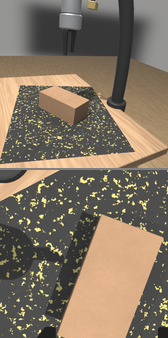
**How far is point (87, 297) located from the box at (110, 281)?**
1.5 inches

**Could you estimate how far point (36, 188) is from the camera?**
15.0 inches

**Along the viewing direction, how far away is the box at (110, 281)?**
12.4 inches

